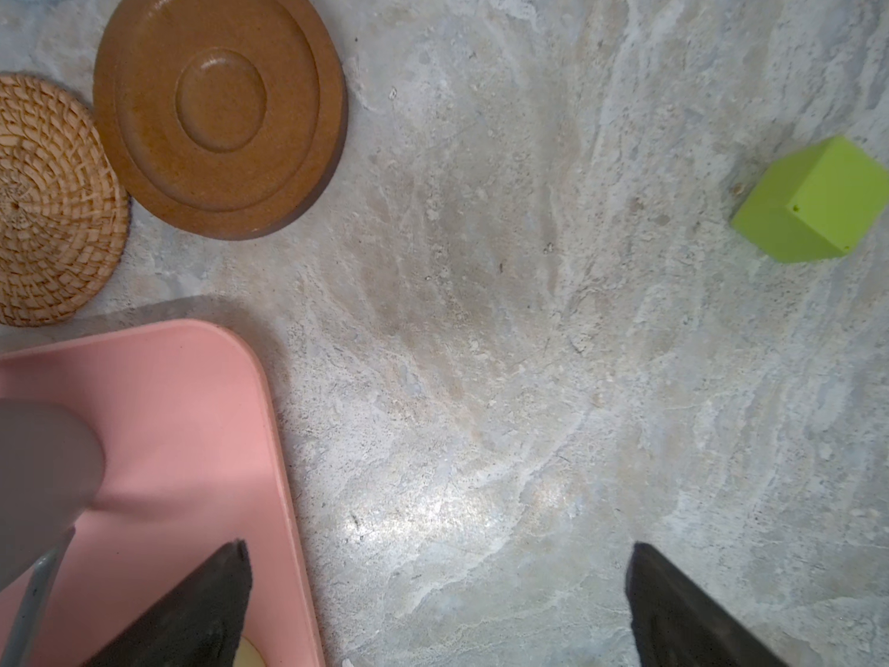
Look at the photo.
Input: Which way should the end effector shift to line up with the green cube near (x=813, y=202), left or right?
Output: right
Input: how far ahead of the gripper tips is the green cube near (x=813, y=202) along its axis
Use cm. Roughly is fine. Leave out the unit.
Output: 9
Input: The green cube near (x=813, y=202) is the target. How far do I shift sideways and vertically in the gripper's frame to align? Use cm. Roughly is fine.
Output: right: 14, then up: 6
